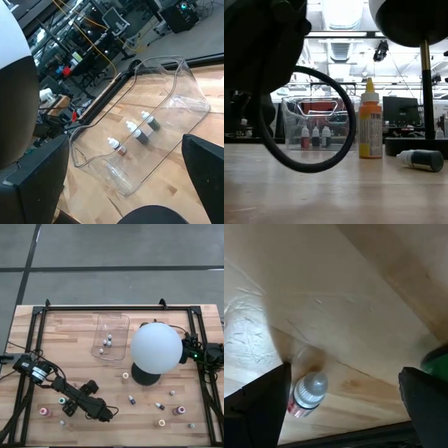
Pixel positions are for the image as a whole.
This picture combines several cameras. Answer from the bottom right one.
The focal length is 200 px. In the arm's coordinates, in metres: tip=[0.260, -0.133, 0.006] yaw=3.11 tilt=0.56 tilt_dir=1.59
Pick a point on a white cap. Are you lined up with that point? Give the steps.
White cap: pixel (307, 393)
Where the gripper would land: (346, 365)
Error right in the picture: about -0.022 m
Error up in the picture: about -0.006 m
Picture right, in the arm's axes = (cos(yaw), sin(yaw)) = (cos(3.11), sin(3.11)) = (-1.000, 0.032)
Picture up, in the arm's axes = (-sin(yaw), cos(yaw)) = (-0.032, -1.000)
Move = error right * picture right + error up * picture up = -0.022 * (-1.000, 0.032) + (-0.006) * (-0.032, -1.000) = (0.022, 0.005) m
Target = tip + move = (0.260, -0.133) + (0.022, 0.005) = (0.282, -0.128) m
Distance to move = sqrt(0.022^2 + 0.005^2) = 0.023 m
Lined up (within 0.02 m)? 0.023 >= 0.02, so no
